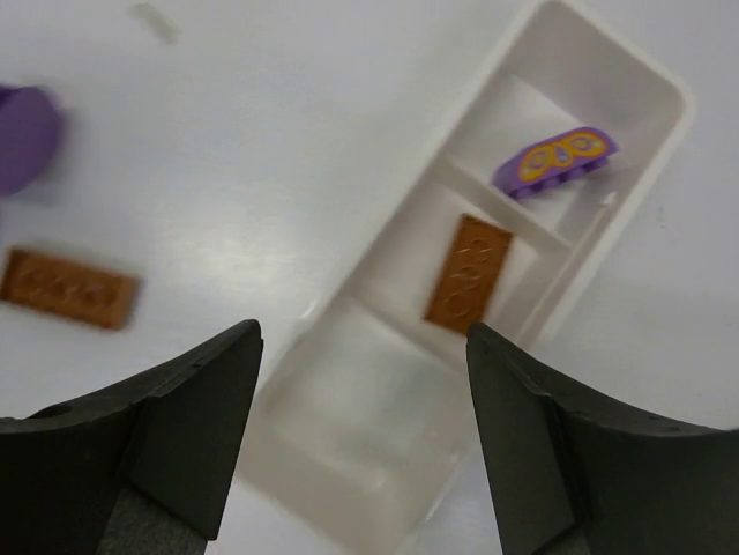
quick q: point (619, 306) under 18 inches from the cam? Answer in JSON.
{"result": true}
camera to point (395, 95) distance pls
Answer in inches. Answer in JSON.
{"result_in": 10.5}
Any idea how far point (246, 186) is from point (619, 306)? Answer in inches. Answer in JSON.
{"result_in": 9.1}
